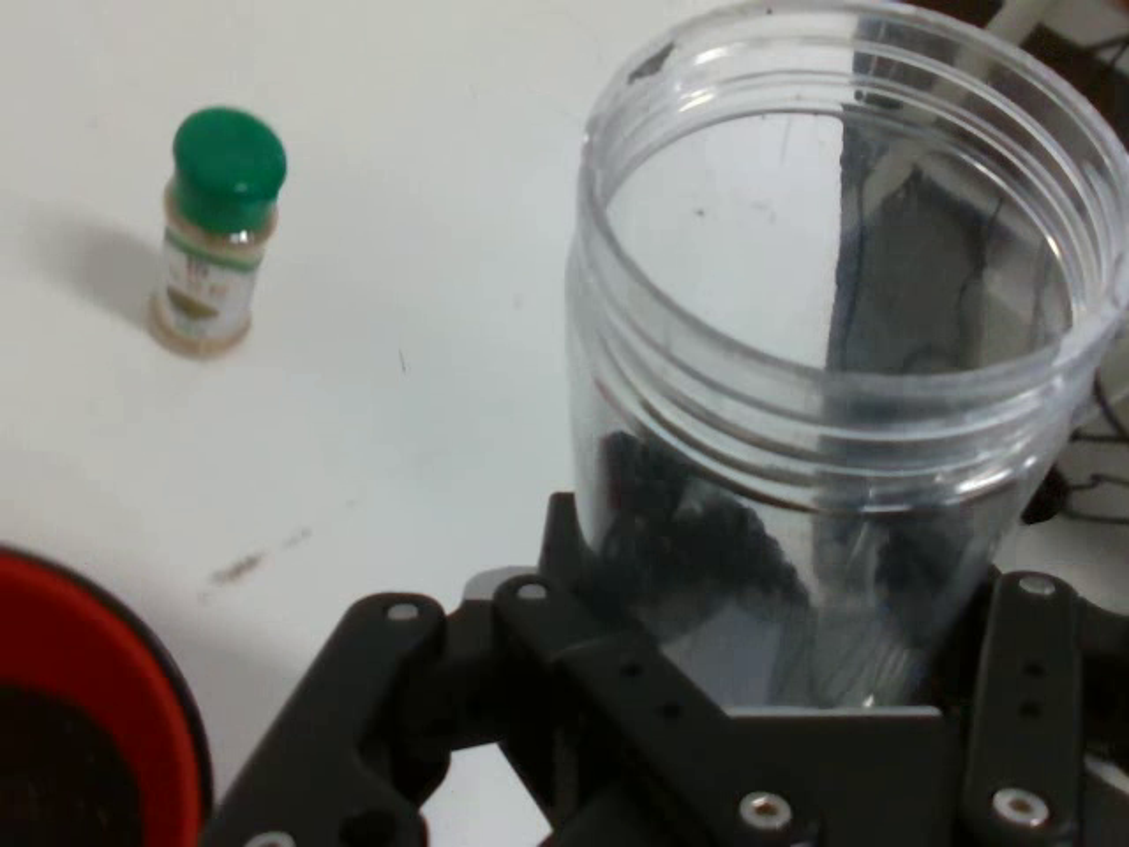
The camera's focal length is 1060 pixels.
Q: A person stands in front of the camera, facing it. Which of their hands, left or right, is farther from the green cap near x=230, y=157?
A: left
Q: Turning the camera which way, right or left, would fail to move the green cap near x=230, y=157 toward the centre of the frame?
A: right
